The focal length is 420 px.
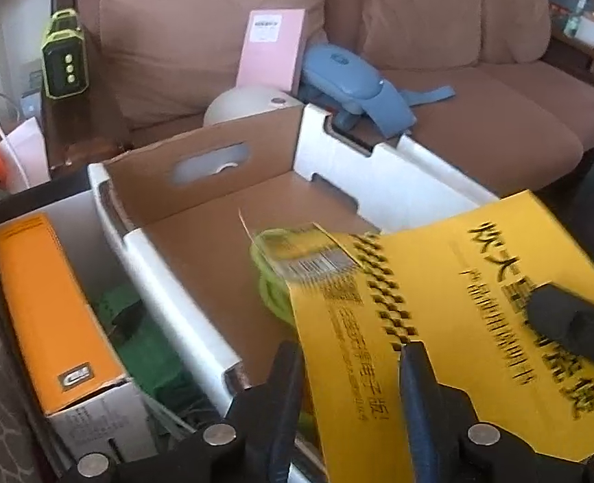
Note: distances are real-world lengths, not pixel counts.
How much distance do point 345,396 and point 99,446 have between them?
11.1 centimetres

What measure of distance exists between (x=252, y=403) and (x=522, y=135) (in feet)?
3.449

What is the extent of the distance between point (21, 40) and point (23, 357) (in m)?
1.040

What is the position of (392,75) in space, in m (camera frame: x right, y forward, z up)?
(0.248, 1.057, 0.447)

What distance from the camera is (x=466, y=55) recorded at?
122.1 centimetres

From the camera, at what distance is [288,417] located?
90 millimetres

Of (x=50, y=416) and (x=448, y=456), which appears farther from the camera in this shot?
(x=50, y=416)

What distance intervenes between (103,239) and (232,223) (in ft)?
0.306

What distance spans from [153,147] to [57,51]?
0.326 meters

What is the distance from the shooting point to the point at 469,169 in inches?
31.76

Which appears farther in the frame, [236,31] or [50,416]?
[236,31]

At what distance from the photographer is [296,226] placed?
30.9cm

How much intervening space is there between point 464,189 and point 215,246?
0.174m

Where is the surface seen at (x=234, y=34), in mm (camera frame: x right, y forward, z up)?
(-133, 770, 410)

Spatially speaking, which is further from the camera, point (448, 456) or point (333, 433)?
point (333, 433)

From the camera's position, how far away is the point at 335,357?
0.133 metres

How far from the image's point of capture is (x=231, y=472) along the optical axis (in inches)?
2.91

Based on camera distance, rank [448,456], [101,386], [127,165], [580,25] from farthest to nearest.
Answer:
[580,25], [127,165], [101,386], [448,456]

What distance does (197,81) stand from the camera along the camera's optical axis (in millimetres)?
759

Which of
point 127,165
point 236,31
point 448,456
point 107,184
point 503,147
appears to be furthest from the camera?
point 503,147

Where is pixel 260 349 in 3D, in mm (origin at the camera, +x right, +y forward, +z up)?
(-21, 226, -59)

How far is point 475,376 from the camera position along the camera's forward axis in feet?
0.423

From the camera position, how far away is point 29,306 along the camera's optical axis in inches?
6.62
